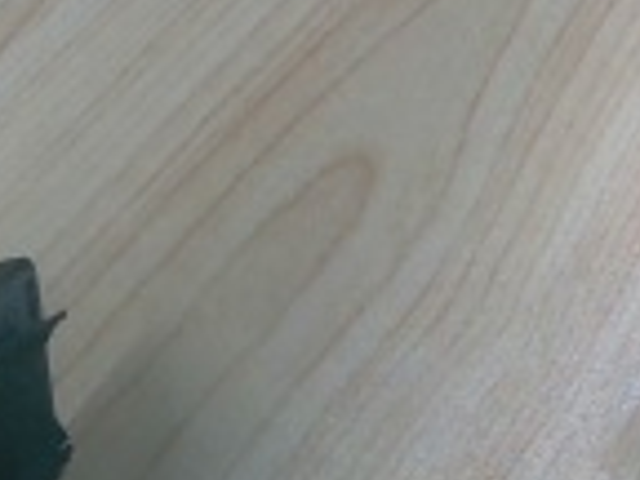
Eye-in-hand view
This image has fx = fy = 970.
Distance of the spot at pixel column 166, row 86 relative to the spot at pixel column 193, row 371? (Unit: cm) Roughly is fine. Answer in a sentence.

The distance separating the spot at pixel column 193, row 371 and the spot at pixel column 166, row 86 is roughly 4 cm.

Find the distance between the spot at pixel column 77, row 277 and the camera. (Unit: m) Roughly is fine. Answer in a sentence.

The z-distance from the camera to the spot at pixel column 77, row 277 is 0.12 m.

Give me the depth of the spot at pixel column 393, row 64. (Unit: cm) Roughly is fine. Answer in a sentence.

Measured from the camera, the spot at pixel column 393, row 64 is 13 cm away.

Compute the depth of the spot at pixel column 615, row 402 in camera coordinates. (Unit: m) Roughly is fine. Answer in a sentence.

The z-distance from the camera to the spot at pixel column 615, row 402 is 0.11 m.

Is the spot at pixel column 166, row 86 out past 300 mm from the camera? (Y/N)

N

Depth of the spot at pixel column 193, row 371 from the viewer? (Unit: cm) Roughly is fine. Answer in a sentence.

From where the picture was taken, the spot at pixel column 193, row 371 is about 11 cm away.

